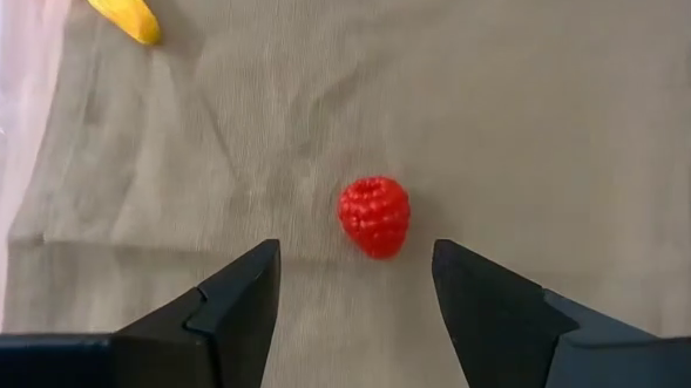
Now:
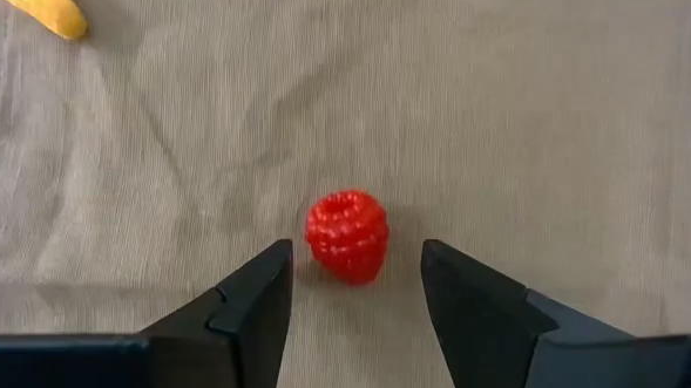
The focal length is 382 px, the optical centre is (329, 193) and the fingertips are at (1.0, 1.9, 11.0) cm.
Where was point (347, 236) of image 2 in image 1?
[375, 213]
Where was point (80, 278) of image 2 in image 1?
[148, 241]
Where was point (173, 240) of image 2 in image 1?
[224, 214]
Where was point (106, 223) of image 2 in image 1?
[169, 198]
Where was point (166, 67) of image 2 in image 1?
[223, 68]
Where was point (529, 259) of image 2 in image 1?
[537, 245]
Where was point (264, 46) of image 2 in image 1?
[306, 51]
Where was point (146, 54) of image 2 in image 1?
[207, 58]
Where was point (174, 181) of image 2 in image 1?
[226, 164]
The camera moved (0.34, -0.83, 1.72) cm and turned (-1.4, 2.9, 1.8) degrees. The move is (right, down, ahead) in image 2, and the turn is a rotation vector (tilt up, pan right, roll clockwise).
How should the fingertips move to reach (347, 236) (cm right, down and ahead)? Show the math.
In image 1: (375, 213)
Lens distortion: small
With the camera's turn undone = (375, 213) rotated by (1.4, -2.9, -1.8) degrees = (356, 202)
Shift in y = 202 - 236 = -34 px
Pixels from centre = 202 - 193 = 9 px
Depth = (focal length × move down - pixels from centre × move ahead) / shift = (382 × (-0.83) - 9 × 1.72) / (-34) = (-317.06 - 15.48) / (-34) = -332.54 / (-34) = 9.8 cm
Right of the camera = (x - centre x) × depth / focal length = (347 - 329) × 9.8 / 382 = 0.5 cm
Down from the camera = (y - centre y) × depth / focal length = (236 - 193) × 9.8 / 382 = 1.1 cm
Offset = (right, down, depth) - fingertips = (0.5, 1.1, 9.8) - (1.0, 1.9, 11.0) = (-0.5, -0.8, -1.2) cm
Between the fingers? maybe
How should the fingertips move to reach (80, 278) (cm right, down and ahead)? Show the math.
In image 1: (148, 241)
Lens distortion: small
With the camera's turn undone = (148, 241) rotated by (1.4, -2.9, -1.8) degrees = (126, 239)
Shift in x = 126 - 80 = 46 px
Pixels from centre = 126 - 329 = -203 px
Depth = (focal length × move right - pixels from centre × move ahead) / shift = (382 × 0.34 - (-203) × 1.72) / 46 = (129.88 - (-349.16)) / 46 = 479.04 / 46 = 10.4 cm
Right of the camera = (x - centre x) × depth / focal length = (80 - 329) × 10.4 / 382 = -6.8 cm
Down from the camera = (y - centre y) × depth / focal length = (278 - 193) × 10.4 / 382 = 2.3 cm
Offset = (right, down, depth) - fingertips = (-6.8, 2.3, 10.4) - (1.0, 1.9, 11.0) = (-7.8, 0.4, -0.6) cm
Between the fingers? no
